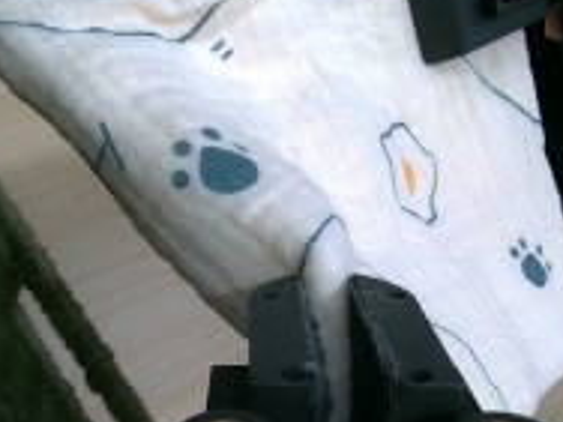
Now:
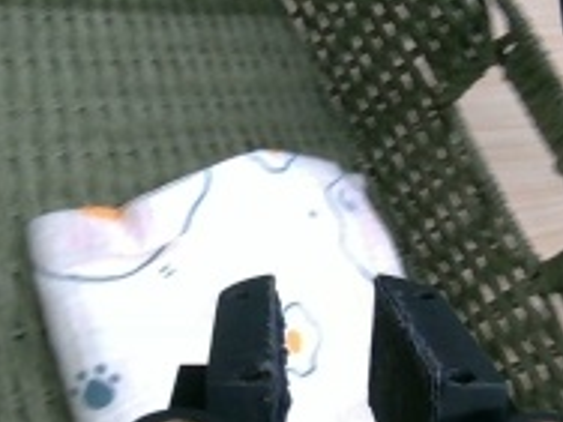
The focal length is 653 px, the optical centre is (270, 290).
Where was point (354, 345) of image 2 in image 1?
out of view
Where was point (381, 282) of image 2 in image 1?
on the gripper
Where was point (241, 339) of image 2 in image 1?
on the gripper
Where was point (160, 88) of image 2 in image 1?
out of view
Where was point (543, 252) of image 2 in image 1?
hidden
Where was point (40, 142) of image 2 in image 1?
out of view
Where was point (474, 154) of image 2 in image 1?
[43, 358]
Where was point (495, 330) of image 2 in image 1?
out of view
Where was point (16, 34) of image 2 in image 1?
out of view
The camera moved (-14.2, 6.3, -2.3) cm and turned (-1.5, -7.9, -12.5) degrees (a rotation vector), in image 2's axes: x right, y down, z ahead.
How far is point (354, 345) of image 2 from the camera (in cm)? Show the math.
Same point in image 1: out of view, so can't triangulate
Depth: about 27.8 cm
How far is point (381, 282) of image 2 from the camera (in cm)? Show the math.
Same point in image 1: it moves with the camera, so can't triangulate
Depth: about 10.8 cm
